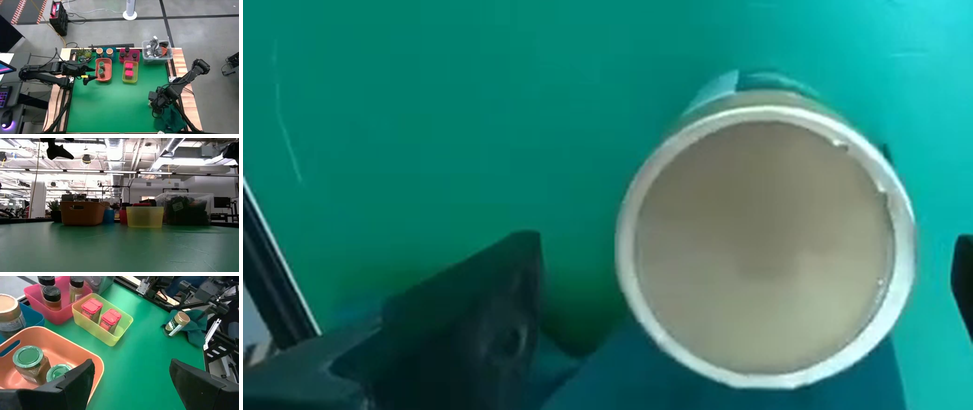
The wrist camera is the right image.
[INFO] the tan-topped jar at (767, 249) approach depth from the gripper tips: 0.007 m.
